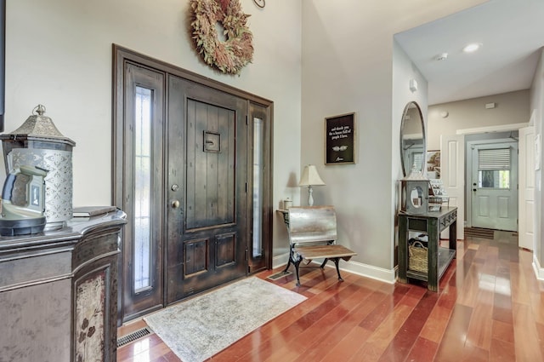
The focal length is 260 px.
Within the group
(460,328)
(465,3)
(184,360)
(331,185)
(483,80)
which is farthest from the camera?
(483,80)

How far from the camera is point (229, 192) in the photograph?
9.36ft

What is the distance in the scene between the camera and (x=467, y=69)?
371 centimetres

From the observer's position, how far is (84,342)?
105cm

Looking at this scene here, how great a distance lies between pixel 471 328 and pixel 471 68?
3460 mm

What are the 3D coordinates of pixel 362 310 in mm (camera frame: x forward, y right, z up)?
(2277, 797, -1137)

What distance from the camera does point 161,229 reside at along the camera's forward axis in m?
2.27

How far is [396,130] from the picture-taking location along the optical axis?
3.04 m

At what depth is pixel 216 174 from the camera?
2717 millimetres

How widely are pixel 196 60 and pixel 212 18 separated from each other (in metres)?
0.42

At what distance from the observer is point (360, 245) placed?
316cm

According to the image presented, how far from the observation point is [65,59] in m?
1.74

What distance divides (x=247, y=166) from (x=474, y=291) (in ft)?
8.94

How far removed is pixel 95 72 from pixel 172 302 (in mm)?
1968

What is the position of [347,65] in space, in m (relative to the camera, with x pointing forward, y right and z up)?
(3.29, 0.96, 1.47)

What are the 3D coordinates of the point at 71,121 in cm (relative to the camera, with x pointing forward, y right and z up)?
(177, -137, 41)

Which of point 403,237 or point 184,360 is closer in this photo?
point 184,360

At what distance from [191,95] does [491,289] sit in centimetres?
364

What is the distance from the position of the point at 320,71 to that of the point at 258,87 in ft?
3.26

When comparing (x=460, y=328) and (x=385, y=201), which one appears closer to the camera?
(x=460, y=328)

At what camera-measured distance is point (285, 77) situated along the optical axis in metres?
3.50

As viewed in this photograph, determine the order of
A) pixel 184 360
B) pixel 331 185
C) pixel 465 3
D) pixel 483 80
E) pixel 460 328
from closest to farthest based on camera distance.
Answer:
pixel 184 360
pixel 460 328
pixel 465 3
pixel 331 185
pixel 483 80

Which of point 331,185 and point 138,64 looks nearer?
point 138,64
